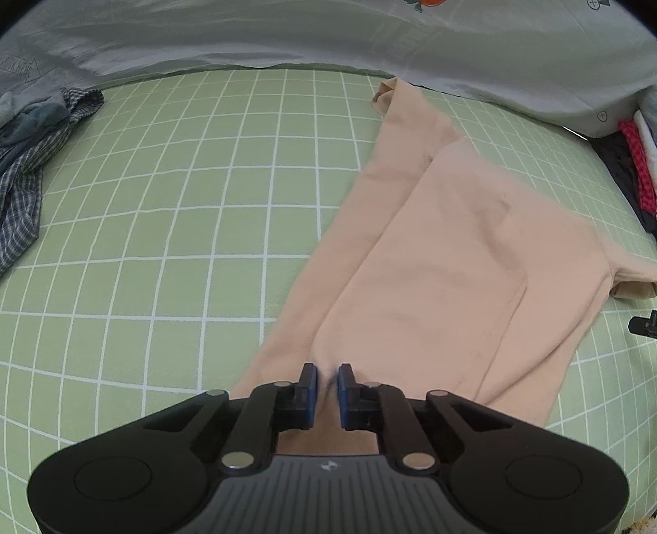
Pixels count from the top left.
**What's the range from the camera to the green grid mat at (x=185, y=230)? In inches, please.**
8.3 inches

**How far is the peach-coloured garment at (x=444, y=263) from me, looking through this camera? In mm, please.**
203 millimetres

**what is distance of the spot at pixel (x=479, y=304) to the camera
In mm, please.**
194 millimetres

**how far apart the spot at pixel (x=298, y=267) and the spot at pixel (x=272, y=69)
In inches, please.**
12.9 inches

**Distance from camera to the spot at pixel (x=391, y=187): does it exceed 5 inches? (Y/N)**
Y

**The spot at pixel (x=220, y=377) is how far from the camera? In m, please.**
0.173 metres

